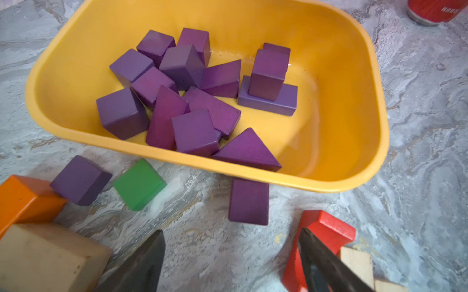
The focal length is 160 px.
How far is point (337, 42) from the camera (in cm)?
15.8
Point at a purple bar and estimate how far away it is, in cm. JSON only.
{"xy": [249, 201], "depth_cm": 12.3}
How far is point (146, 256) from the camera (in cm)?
7.5
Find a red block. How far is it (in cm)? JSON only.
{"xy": [326, 232], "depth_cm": 12.1}
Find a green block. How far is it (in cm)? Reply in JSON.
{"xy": [139, 184], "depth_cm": 13.7}
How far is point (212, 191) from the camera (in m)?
0.152
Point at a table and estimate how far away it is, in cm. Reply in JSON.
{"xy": [418, 151], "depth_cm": 17.6}
